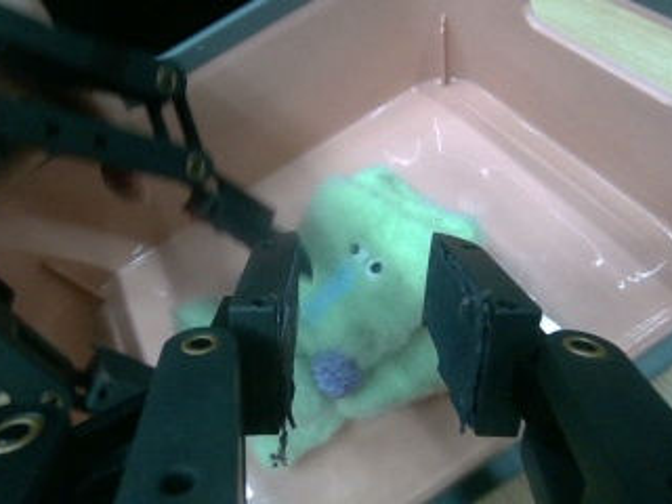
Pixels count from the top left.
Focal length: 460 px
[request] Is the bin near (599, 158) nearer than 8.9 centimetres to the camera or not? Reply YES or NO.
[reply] NO
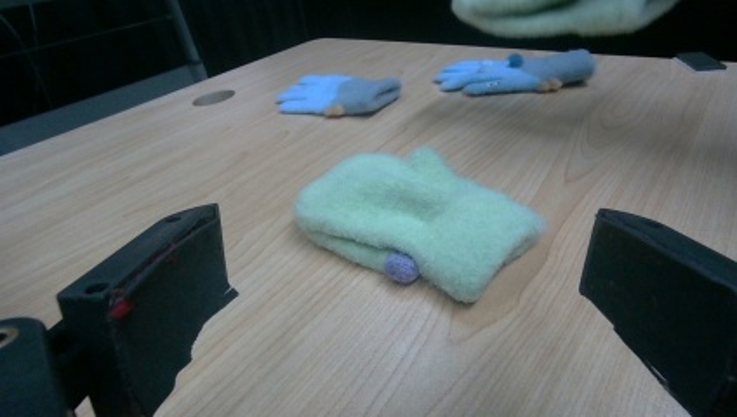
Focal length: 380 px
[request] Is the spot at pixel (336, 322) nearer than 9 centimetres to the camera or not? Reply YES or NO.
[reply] NO
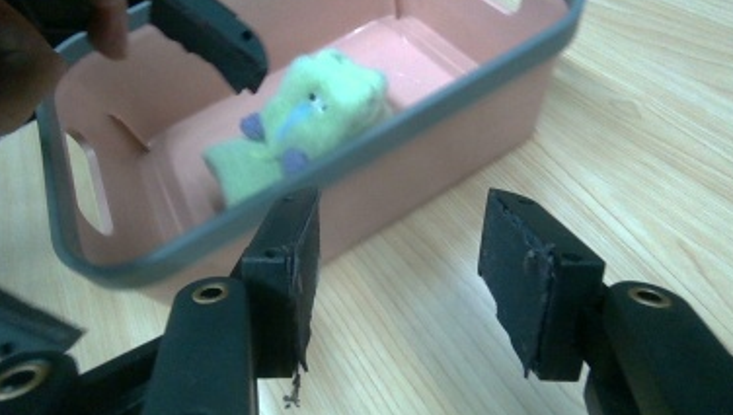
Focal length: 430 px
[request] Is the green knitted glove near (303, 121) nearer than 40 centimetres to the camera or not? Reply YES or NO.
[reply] YES
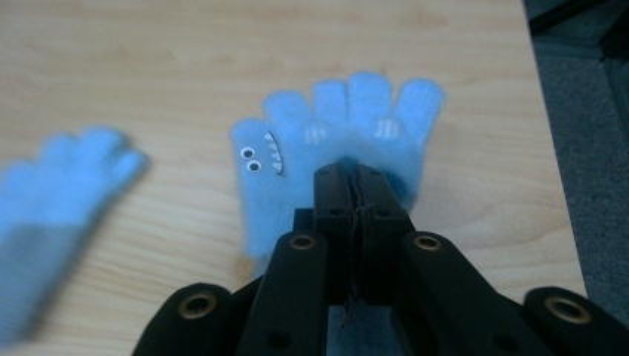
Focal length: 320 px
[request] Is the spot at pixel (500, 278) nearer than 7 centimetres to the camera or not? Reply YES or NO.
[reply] NO
